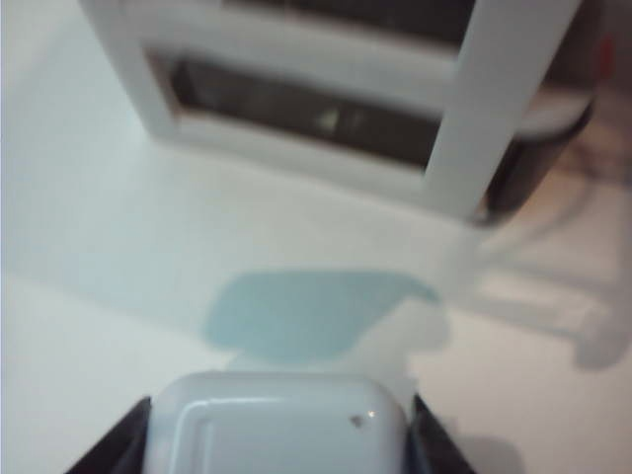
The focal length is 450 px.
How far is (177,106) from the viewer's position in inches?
6.84

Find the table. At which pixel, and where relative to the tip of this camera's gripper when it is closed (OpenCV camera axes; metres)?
[118, 257], offset (-0.065, -0.031, 0.067)

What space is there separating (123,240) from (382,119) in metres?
0.102

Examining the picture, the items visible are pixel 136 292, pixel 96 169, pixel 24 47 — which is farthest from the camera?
pixel 24 47

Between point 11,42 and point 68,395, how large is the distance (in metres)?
0.172

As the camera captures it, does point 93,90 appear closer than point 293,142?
No

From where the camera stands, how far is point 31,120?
0.624ft

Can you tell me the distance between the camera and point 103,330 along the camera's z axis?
151 millimetres

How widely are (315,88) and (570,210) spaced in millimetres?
104

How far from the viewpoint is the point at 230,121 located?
174 millimetres

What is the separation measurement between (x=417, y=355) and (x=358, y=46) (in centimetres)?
9.5

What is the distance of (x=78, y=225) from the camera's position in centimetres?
16.8

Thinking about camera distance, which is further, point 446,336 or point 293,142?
point 293,142

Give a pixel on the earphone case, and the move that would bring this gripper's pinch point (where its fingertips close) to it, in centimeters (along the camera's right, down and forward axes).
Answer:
(276, 430), offset (0.1, -0.3, -1.3)

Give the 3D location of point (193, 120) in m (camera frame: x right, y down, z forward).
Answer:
(-0.051, -0.046, 0.175)

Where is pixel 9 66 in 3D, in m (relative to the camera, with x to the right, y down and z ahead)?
(-0.144, -0.078, 0.204)

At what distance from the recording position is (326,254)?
0.162 metres

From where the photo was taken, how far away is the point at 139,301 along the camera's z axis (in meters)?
0.155

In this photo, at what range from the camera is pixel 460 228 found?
165 mm
